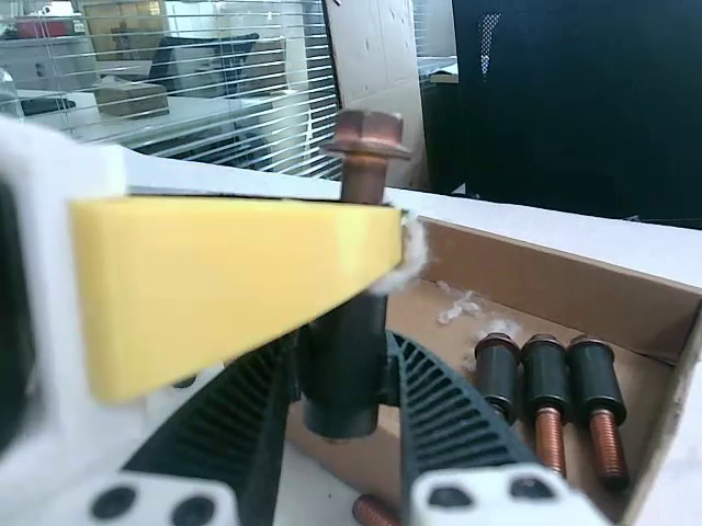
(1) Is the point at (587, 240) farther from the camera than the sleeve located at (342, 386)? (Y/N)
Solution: Y.
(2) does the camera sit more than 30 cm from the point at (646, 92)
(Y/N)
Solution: Y.
